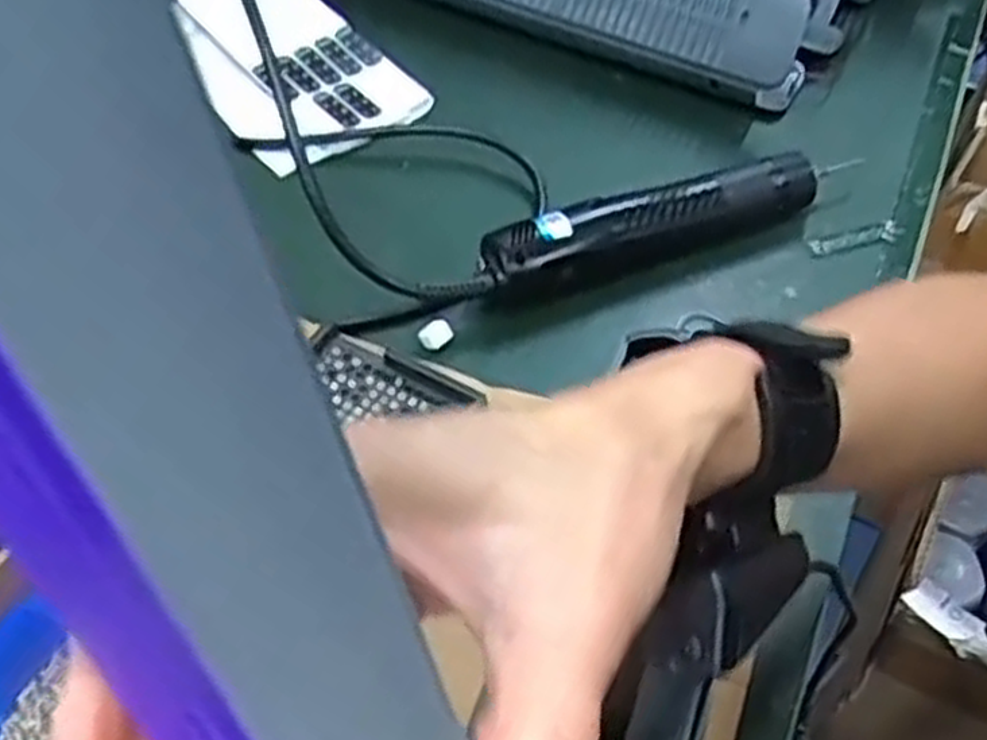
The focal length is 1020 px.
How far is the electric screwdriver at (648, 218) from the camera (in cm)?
56.4
